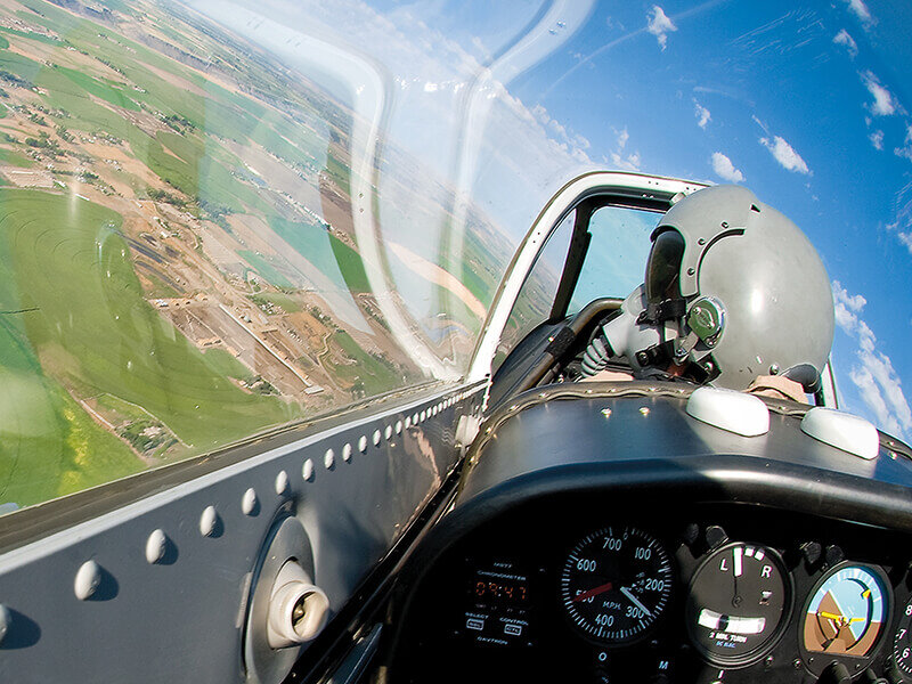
Input: Depth of the gauge bezel located at <779, 627> from the viewer? A rough figure will do. Use a full sentence.
Output: Looking through the camera, the gauge bezel located at <779, 627> is about 49 cm away.
Input: distance camera the airspeed indicator located at <616, 584>
A rough figure will do. Use a full sentence.
Output: The camera sees the airspeed indicator located at <616, 584> at a depth of 50 cm.
Input: Is distance camera to the black instrument dial located at <738, 603> smaller than 80 cm? Write 1 for yes and 0 for no.
Output: 1
Input: From where the camera stands, is the surface at <162, 304> or the surface at <813, 531> closer? Use a full sentence.
Output: Of the surface at <162, 304> and the surface at <813, 531>, nearest the camera position is the surface at <162, 304>.
